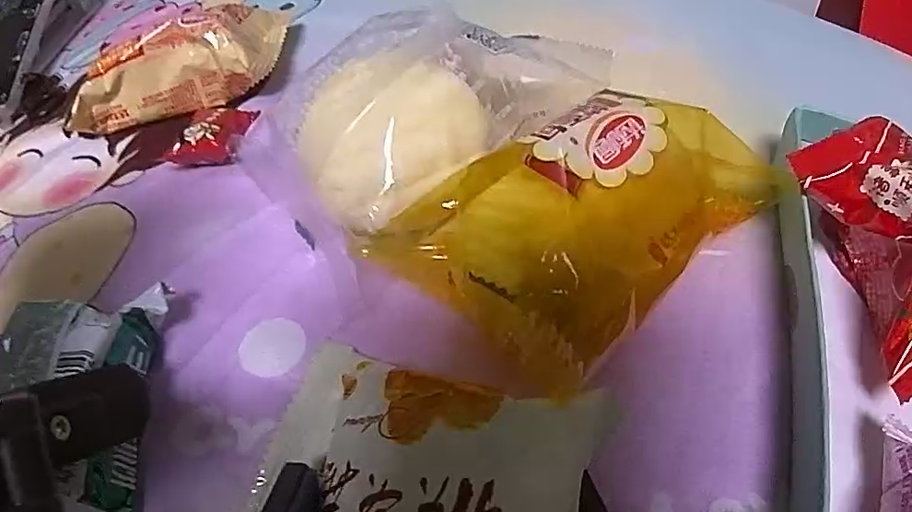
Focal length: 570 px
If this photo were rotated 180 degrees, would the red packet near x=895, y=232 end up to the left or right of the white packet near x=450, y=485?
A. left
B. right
A.
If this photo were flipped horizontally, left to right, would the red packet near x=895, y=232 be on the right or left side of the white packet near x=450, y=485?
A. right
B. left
B.
